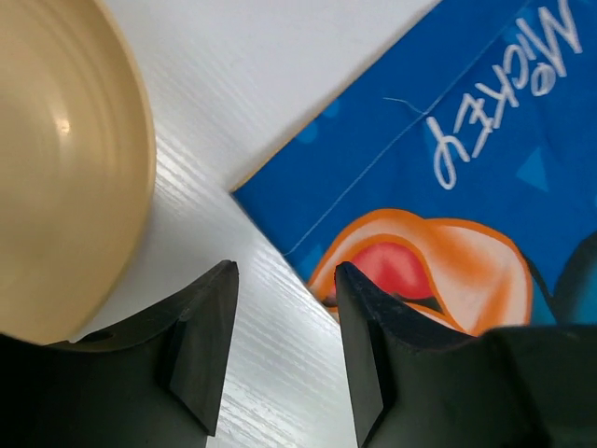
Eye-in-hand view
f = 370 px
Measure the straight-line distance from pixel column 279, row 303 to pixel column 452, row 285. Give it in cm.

12.9 centimetres

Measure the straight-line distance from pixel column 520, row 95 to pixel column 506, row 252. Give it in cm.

11.7 centimetres

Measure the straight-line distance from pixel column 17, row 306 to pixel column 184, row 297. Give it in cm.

9.3 centimetres

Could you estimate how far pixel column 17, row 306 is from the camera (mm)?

147 millimetres

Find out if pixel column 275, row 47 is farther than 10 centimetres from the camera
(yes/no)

Yes

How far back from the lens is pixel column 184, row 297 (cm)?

10.5 centimetres

